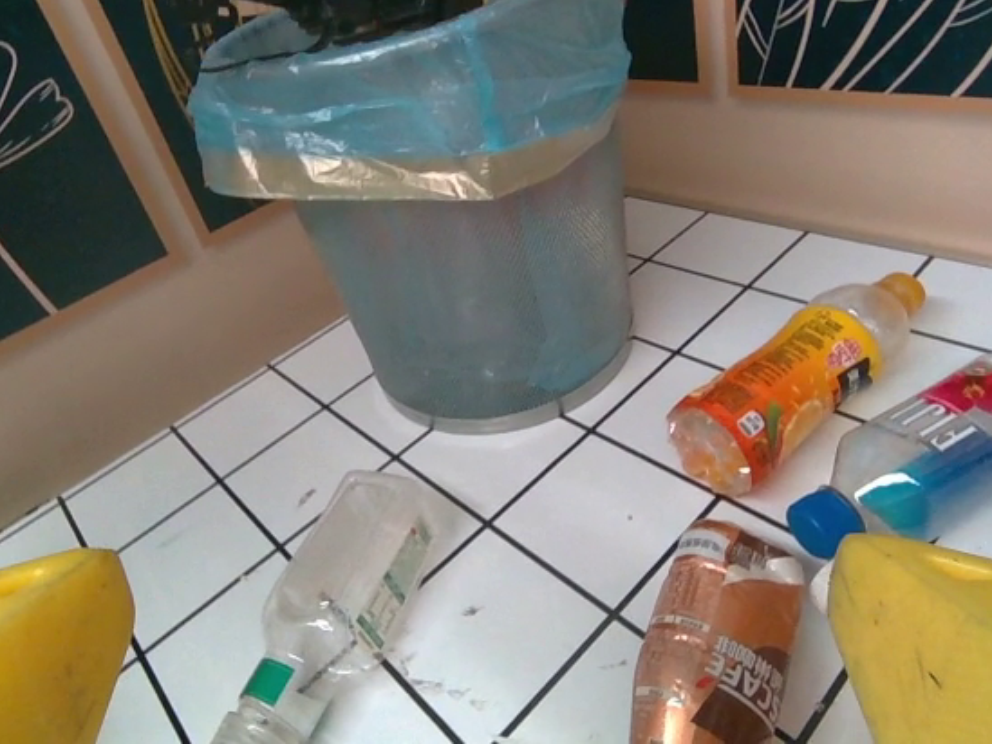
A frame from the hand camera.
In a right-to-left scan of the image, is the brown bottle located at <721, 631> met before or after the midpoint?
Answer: before
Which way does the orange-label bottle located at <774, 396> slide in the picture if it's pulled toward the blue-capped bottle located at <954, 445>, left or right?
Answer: right
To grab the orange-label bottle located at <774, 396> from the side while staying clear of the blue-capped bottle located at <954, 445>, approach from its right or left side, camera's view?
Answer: left
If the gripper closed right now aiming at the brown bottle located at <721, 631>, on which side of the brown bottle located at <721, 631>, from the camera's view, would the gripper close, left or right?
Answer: left
